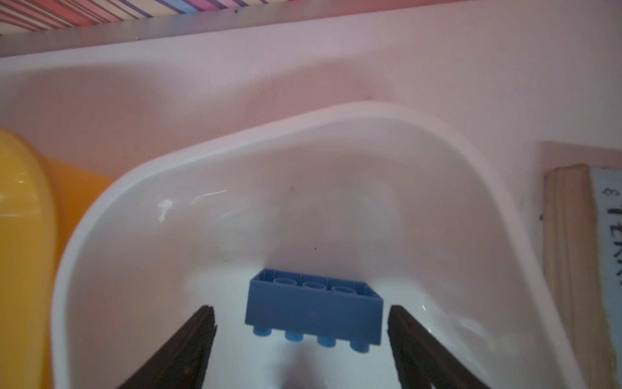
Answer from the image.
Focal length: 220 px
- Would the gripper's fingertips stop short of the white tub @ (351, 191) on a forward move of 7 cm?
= No.
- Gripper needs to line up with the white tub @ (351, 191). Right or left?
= right
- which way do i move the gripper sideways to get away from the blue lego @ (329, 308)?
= left
